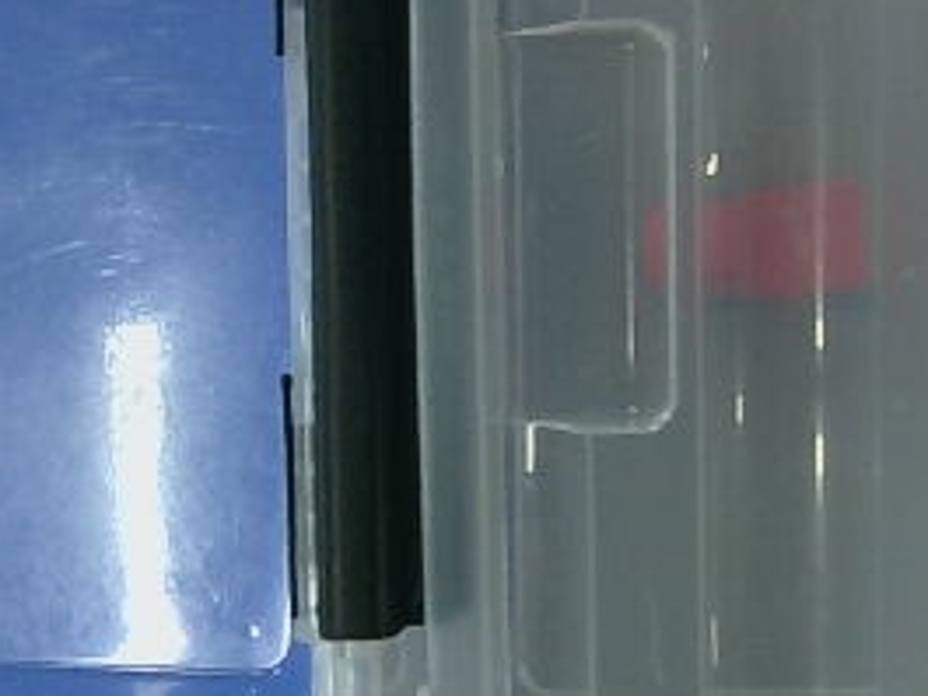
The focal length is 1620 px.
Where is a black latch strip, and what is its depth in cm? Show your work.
Pixel: (369, 561)
Edge pixels: (313, 206), (411, 205)
Span in the image = √((411 − 313)² + (206 − 205)²) = 98 px
True span ≈ 2.0 cm
Depth = focal length × true span ÷ span in the image = 1620 × 2.0 ÷ 98 = 33.1 cm
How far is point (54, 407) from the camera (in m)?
0.511
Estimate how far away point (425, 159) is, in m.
0.334
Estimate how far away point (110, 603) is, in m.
0.517
